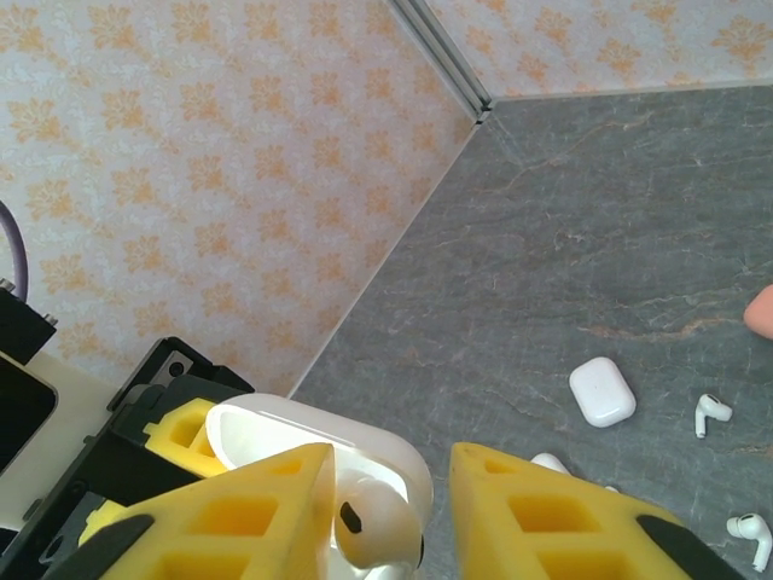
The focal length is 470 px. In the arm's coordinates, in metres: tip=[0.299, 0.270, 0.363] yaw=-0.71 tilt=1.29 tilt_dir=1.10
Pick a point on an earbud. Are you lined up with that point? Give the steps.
Earbud: at (375, 527)
Spot straight below the gripper: (406, 470)
Offset right in the image ≈ -0.006 m
Offset up in the image ≈ -0.010 m
Image right, in the arm's axes = (cos(yaw), sin(yaw)) = (cos(-0.71), sin(-0.71)) = (0.758, -0.652)
Image up, in the arm's axes = (-sin(yaw), cos(yaw)) = (0.652, 0.758)
Move = offset right · image right + offset up · image up = -0.006 · (0.758, -0.652) + (-0.010) · (0.652, 0.758) = (-0.011, -0.004) m
New position = tip + move = (0.299, 0.270) + (-0.011, -0.004) = (0.288, 0.266) m
Distance to move = √((-0.011)² + (-0.004)²) = 0.012 m
Lined up (within 0.02 m)? 0.012 < 0.02, so yes
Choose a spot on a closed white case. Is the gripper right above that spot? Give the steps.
Closed white case: at (602, 392)
Spot straight below the gripper: (406, 470)
Offset right in the image ≈ -0.028 m, ignoring height (the point only appears right of the landing spot because of the viewpoint)
Offset up in the image ≈ 0.174 m
Image right, in the arm's axes = (cos(yaw), sin(yaw)) = (cos(-0.71), sin(-0.71)) = (0.758, -0.652)
Image up, in the arm's axes = (-sin(yaw), cos(yaw)) = (0.652, 0.758)
Move = offset right · image right + offset up · image up = -0.028 · (0.758, -0.652) + 0.174 · (0.652, 0.758) = (0.092, 0.150) m
New position = tip + move = (0.299, 0.270) + (0.092, 0.150) = (0.391, 0.420) m
Distance to move = √(0.092² + 0.150²) = 0.176 m
Lined up (within 0.02 m)? 0.176 ≥ 0.02, so no
